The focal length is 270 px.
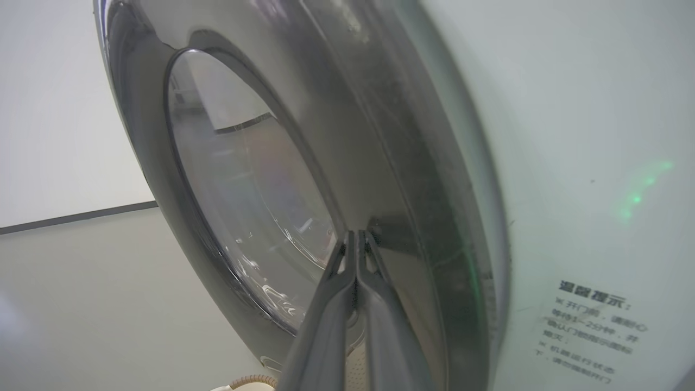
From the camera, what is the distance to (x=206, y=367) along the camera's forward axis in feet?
1.960

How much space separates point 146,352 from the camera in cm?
62.5

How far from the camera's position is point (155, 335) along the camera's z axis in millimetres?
657
